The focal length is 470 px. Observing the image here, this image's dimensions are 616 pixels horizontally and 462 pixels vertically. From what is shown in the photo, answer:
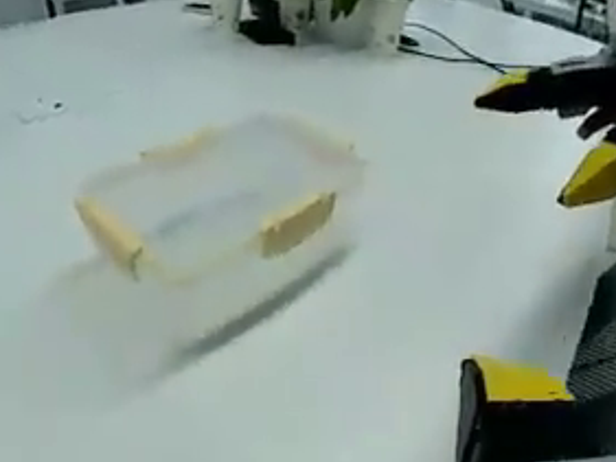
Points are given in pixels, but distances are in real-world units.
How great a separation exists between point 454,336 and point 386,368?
56 mm

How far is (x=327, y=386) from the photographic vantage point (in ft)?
0.822

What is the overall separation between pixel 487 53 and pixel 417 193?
2.270 ft

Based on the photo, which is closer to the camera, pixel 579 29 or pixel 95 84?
pixel 95 84

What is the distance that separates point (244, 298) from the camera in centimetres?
29.3

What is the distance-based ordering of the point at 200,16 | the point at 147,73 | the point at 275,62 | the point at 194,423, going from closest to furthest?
1. the point at 194,423
2. the point at 147,73
3. the point at 275,62
4. the point at 200,16

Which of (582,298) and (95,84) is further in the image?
(95,84)

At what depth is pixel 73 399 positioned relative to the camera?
8.34 inches

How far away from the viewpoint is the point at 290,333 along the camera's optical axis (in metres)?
0.278

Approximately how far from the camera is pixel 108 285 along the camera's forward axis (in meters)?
0.283

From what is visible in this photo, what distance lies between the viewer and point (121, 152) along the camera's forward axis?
0.425 meters

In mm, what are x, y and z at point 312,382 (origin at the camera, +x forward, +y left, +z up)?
(251, -5, -85)

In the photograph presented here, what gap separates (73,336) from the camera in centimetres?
24.4

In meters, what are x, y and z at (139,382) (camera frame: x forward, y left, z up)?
(0.231, 0.087, -0.085)

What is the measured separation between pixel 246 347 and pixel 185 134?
28.2 cm

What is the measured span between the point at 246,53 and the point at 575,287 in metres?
0.631

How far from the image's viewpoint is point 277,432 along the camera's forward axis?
0.223 meters
